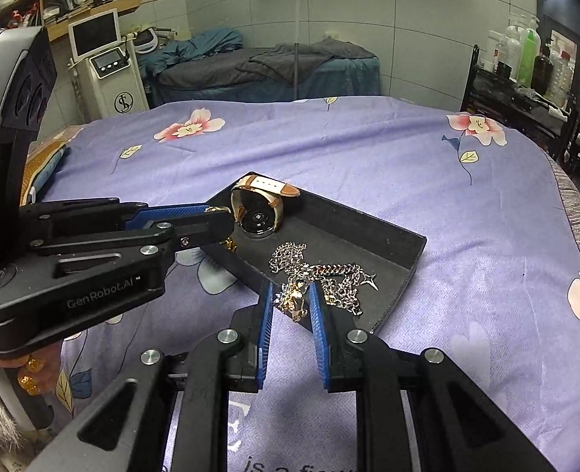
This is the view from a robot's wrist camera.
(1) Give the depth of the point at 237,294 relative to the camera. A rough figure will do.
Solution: about 0.21 meters
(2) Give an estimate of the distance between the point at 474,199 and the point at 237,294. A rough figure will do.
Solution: about 0.28 meters
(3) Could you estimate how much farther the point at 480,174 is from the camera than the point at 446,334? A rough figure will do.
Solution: about 0.12 meters
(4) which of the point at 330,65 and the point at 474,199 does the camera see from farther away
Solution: the point at 330,65
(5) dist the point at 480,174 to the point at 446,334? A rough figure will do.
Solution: about 0.25 meters
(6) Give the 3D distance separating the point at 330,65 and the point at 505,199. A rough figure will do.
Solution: about 0.82 meters
